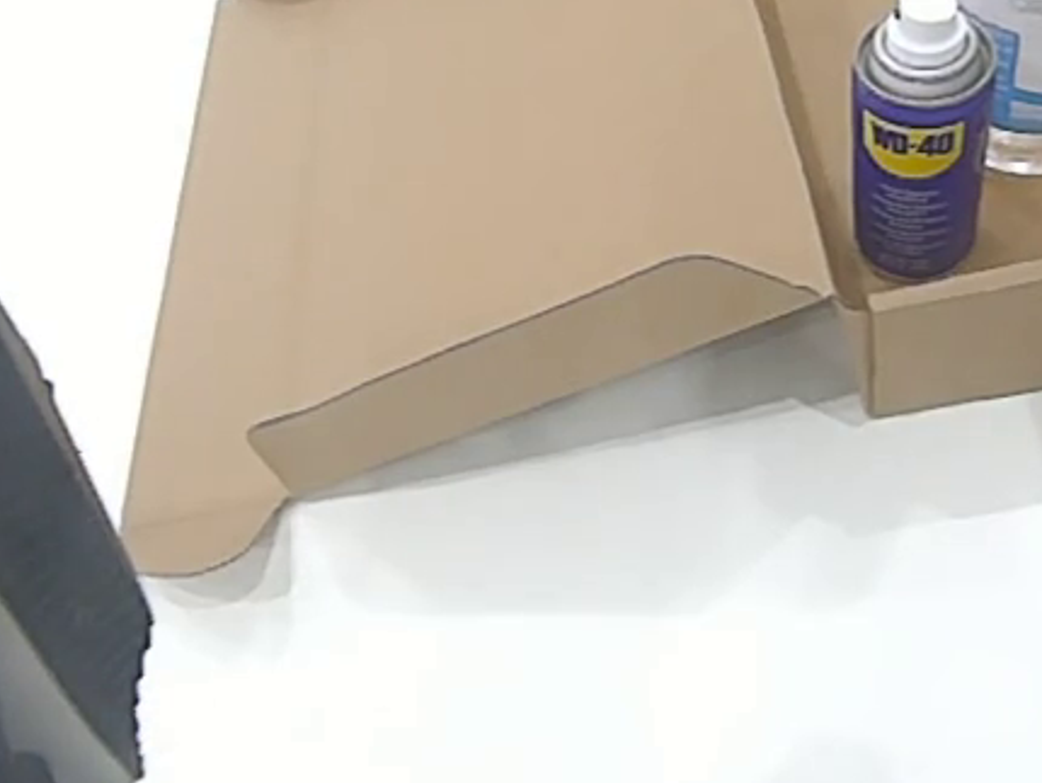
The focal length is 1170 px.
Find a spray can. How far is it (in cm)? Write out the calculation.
Pixel: (919, 93)
Endpoints: (854, 129), (985, 129)
Apparent size = 985 - 854 = 131 px
Real size ≈ 4.0 cm
Distance = focal length × real size / apparent size = 1170 × 4.0 / 131 = 35.7 cm
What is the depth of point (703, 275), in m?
0.330
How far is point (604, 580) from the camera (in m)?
0.377
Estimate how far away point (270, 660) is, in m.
0.383
